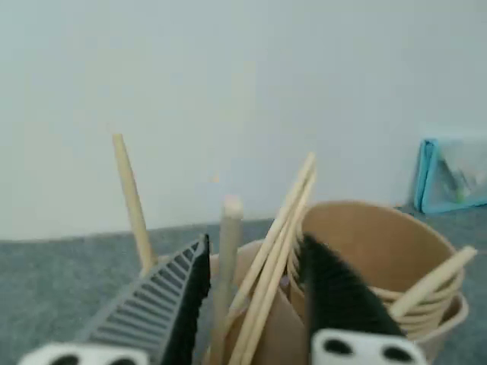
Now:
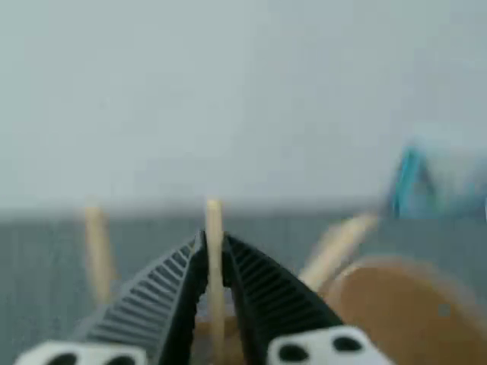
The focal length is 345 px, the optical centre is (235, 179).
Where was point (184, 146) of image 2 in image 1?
[202, 169]
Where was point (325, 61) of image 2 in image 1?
[327, 77]
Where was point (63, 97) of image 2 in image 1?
[90, 133]
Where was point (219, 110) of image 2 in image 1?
[233, 132]
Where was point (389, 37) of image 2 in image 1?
[385, 49]
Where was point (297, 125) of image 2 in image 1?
[308, 140]
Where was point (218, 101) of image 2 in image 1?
[231, 124]
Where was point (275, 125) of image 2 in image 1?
[287, 142]
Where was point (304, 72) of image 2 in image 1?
[309, 89]
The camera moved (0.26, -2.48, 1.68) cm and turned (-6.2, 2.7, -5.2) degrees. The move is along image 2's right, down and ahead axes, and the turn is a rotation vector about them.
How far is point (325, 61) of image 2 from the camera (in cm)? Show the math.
Same point in image 1: (327, 77)
Lens distortion: small
Without the rotation = (327, 77) rotated by (6.2, -2.7, 5.2) degrees = (324, 45)
Disparity in y = 45 - 61 = -16 px
Pixels from centre = 45 - 179 = -134 px
Depth = (focal length × move down - pixels from centre × move ahead) / disparity = (345 × (-2.48) - (-134) × 1.68) / (-16) = (-855.6 - (-225.12)) / (-16) = -630.48 / (-16) = 39.4 cm
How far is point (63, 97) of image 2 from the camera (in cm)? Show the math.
Same point in image 1: (90, 133)
Lens distortion: small
Without the rotation = (90, 133) rotated by (6.2, -2.7, 5.2) degrees = (74, 78)
Disparity in y = 78 - 97 = -19 px
Pixels from centre = 78 - 179 = -101 px
Depth = (focal length × move down - pixels from centre × move ahead) / disparity = (345 × (-2.48) - (-101) × 1.68) / (-19) = (-855.6 - (-169.68)) / (-19) = -685.92 / (-19) = 36.1 cm
